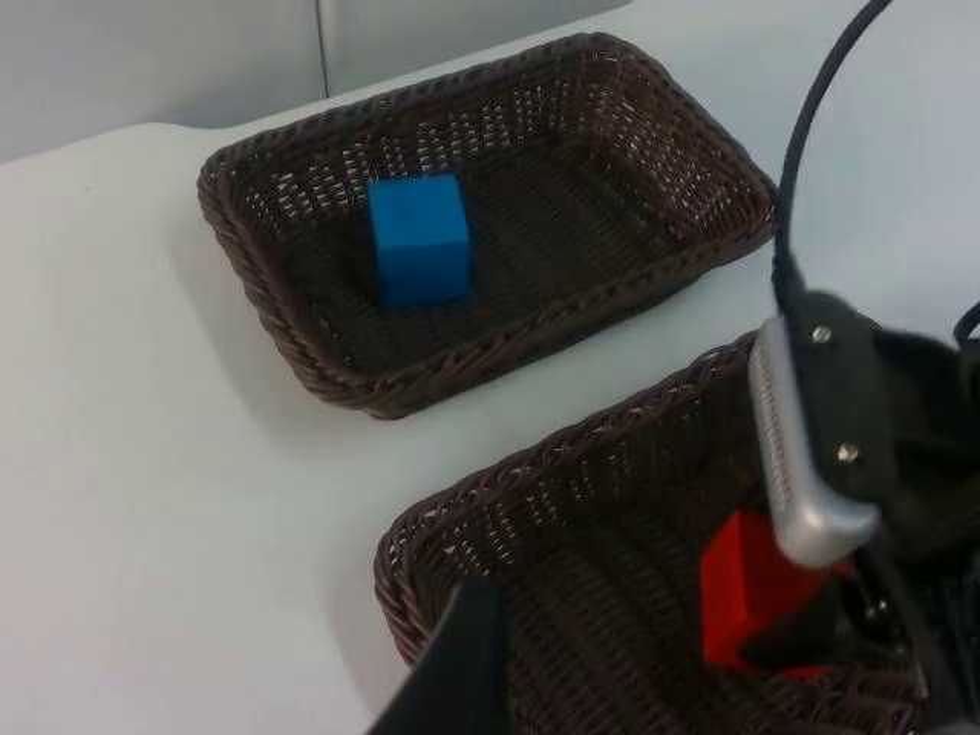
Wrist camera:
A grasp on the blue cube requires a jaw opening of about 4.9 cm.
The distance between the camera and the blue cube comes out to 50.5 cm.
